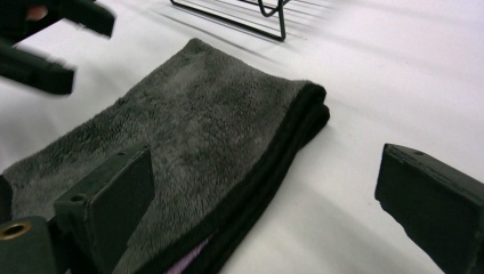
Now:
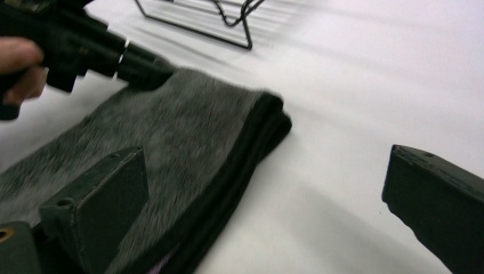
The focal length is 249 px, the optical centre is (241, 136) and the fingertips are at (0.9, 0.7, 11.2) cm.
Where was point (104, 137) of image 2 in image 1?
[139, 121]
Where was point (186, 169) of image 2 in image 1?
[225, 156]
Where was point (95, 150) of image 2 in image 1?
[130, 133]
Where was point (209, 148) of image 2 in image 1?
[248, 137]
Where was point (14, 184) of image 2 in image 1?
[53, 161]
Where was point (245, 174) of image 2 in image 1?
[286, 162]
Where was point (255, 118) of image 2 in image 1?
[298, 108]
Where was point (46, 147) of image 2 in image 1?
[81, 128]
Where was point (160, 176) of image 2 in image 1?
[198, 161]
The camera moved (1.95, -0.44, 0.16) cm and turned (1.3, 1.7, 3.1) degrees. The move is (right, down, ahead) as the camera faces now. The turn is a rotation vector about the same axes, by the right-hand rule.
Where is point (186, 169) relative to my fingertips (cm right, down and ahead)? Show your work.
Match in image 1: (225, 156)
Lens distortion: small
Without the rotation = (225, 156) rotated by (-1.3, -1.7, -3.1) degrees = (219, 163)
Parallax in x = 219 - 186 = 33 px
Pixels from centre = 219 - 241 = -22 px
Depth = (focal length · move right - pixels from centre · move ahead) / parallax = (249 · 1.95 - (-22) · 0.16) / 33 = (485.55 - (-3.52)) / 33 = 489.07 / 33 = 14.8 cm
Right of the camera = (x - centre x) · depth / focal length = (186 - 241) · 14.8 / 249 = -3.3 cm
Down from the camera = (y - centre y) · depth / focal length = (169 - 136) · 14.8 / 249 = 2.0 cm
Offset = (right, down, depth) - fingertips = (-3.3, 2.0, 14.8) - (0.9, 0.7, 11.2) = (-4.2, 1.3, 3.6) cm
Between the fingers? no
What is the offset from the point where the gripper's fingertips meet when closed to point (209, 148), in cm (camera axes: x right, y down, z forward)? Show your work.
Match in image 1: (248, 137)
Lens distortion: small
Without the rotation = (248, 137) rotated by (-1.3, -1.7, -3.1) degrees = (241, 142)
Parallax in x = 241 - 209 = 32 px
Pixels from centre = 241 - 241 = 0 px
Depth = (focal length · move right - pixels from centre · move ahead) / parallax = (249 · 1.95 - 0 · 0.16) / 32 = (485.55 - 0) / 32 = 485.55 / 32 = 15.2 cm
Right of the camera = (x - centre x) · depth / focal length = (209 - 241) · 15.2 / 249 = -2.0 cm
Down from the camera = (y - centre y) · depth / focal length = (148 - 136) · 15.2 / 249 = 0.7 cm
Offset = (right, down, depth) - fingertips = (-2.0, 0.7, 15.2) - (0.9, 0.7, 11.2) = (-2.9, 0.0, 4.0) cm
Between the fingers? no
